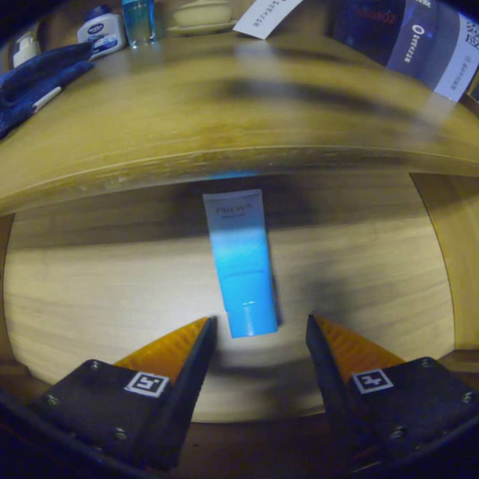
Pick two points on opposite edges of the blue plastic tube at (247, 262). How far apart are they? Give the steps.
Actual size ≈ 3.8 cm
Edge pixels: (215, 267), (270, 259)
Size in pixels = √((270 − 215)² + (267 − 259)²) = 56 px
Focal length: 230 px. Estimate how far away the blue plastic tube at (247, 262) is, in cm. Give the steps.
Distance from the camera = focal length × actual size ÷ size in pixels = 230 × 3.8 ÷ 56 = 15.6 cm
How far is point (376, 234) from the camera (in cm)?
18.9
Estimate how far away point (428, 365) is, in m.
0.063
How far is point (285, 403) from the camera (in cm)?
13.8
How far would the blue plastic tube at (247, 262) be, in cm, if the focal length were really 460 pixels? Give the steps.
Distance from the camera = focal length × actual size ÷ size in pixels = 460 × 3.8 ÷ 56 = 31.2 cm
